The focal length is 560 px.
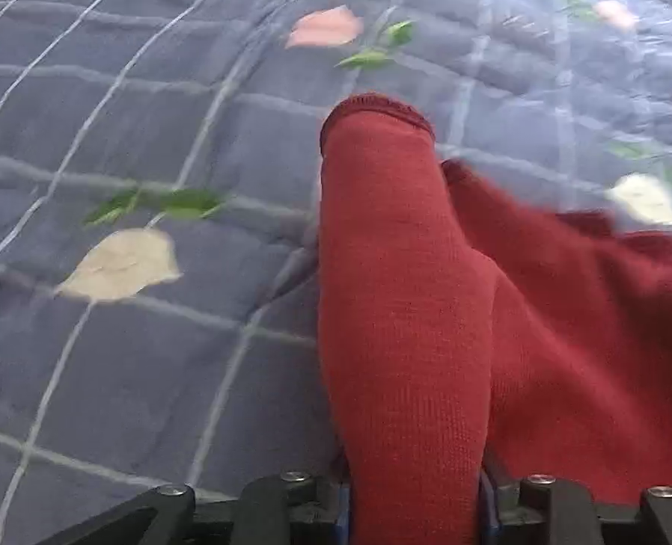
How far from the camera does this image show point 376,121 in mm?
189

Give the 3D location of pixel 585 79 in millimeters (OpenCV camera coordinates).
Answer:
(181, -149, 373)

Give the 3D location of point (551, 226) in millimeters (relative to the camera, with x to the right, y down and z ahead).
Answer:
(92, -21, 231)

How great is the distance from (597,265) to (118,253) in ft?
0.687

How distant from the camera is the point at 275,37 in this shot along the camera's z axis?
333mm

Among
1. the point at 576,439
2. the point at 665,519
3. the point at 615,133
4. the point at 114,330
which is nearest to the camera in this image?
the point at 665,519

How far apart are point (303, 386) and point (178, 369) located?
0.163 ft

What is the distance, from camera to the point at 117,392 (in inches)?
7.96

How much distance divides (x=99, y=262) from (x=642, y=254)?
250mm

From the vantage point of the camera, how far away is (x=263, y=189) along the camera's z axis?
10.39 inches

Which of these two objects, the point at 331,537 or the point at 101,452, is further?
the point at 101,452

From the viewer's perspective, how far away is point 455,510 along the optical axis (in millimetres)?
114

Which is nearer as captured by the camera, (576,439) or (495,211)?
(576,439)

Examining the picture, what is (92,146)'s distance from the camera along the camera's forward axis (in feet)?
0.878

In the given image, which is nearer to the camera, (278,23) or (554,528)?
(554,528)

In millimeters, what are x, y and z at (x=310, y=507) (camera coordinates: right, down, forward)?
(-6, 46, 103)

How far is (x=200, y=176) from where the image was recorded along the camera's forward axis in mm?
264

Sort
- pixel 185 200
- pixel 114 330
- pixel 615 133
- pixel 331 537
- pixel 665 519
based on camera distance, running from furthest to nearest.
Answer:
pixel 615 133
pixel 185 200
pixel 114 330
pixel 331 537
pixel 665 519

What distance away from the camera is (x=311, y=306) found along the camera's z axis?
23.4 cm

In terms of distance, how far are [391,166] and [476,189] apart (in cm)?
7.2

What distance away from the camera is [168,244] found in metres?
0.242

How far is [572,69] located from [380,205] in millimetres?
300
